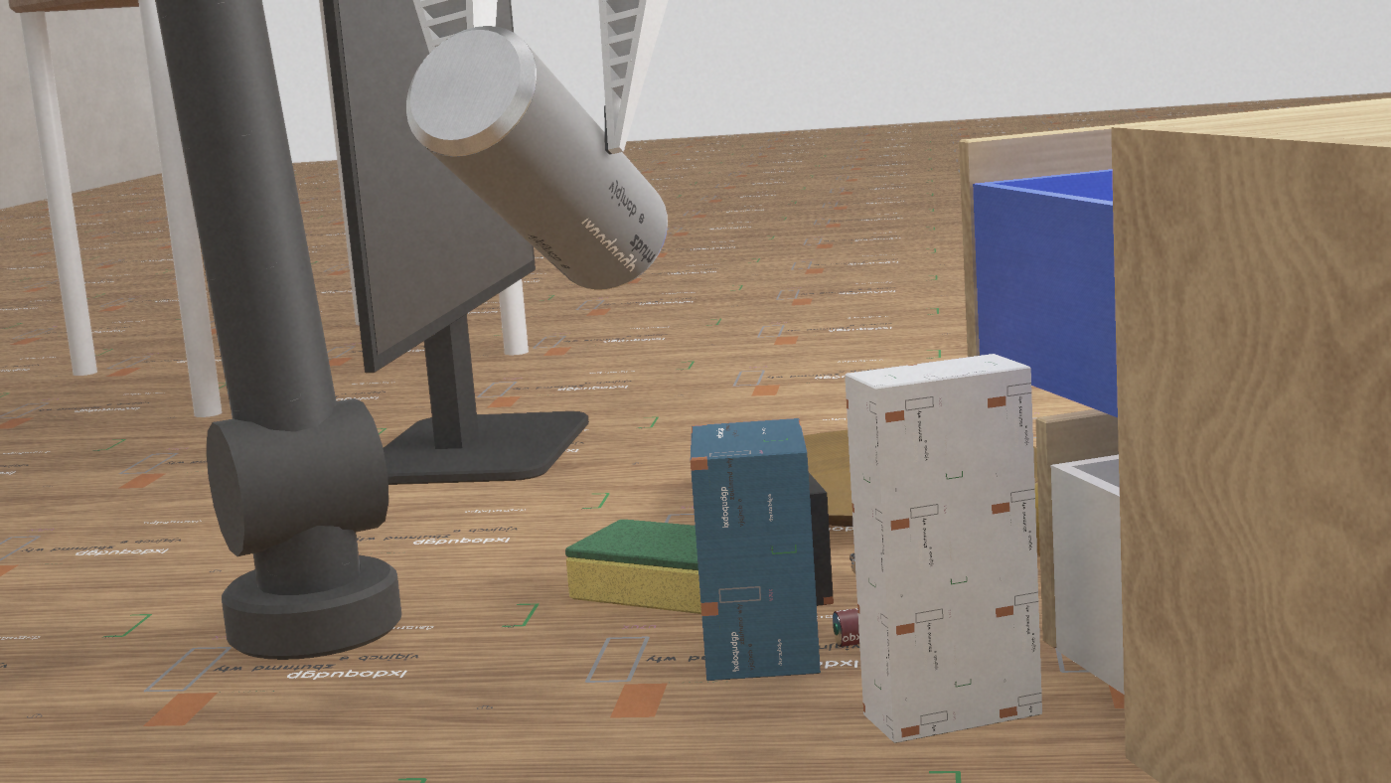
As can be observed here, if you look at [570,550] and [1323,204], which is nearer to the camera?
[1323,204]

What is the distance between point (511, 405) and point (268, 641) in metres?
0.710

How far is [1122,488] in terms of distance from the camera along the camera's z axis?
825 mm

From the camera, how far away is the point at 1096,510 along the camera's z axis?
0.900 meters

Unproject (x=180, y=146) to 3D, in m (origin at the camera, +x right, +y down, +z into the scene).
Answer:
(-0.519, -0.247, 1.770)

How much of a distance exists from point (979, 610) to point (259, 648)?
0.455 metres

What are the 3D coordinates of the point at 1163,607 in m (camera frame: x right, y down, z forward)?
(0.214, 0.099, 0.802)

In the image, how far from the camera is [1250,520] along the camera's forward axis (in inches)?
28.58

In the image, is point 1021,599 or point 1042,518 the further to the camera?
point 1042,518

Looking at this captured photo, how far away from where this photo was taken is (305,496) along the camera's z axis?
1.070m

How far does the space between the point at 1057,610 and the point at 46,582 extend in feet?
2.440

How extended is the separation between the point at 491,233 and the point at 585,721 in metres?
0.778

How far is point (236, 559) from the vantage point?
1301mm

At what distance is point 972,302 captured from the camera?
1007mm

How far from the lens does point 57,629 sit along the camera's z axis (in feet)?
3.842

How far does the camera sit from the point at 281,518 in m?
1.068

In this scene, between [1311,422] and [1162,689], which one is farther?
[1162,689]
